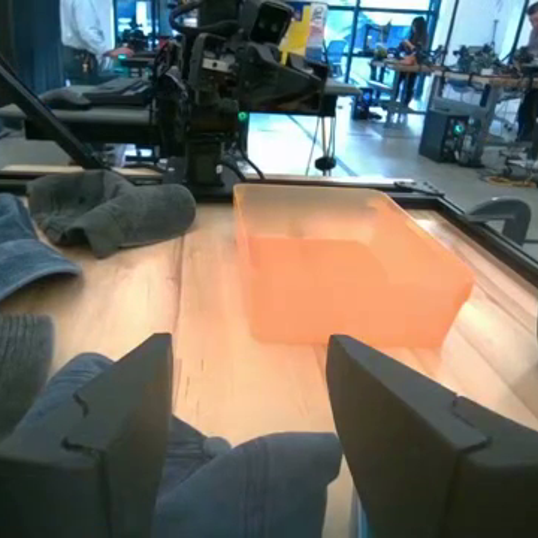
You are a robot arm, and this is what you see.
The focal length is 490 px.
### Distance from the jaw tips to the denim hat seen at [229, 464] along the approach axis? Roughly is fine.
8 centimetres.

### Could you tell me the side and height adjustment to line the gripper up with the denim hat seen at [229, 464]? Roughly is fine.
Left 0 centimetres and down 10 centimetres.

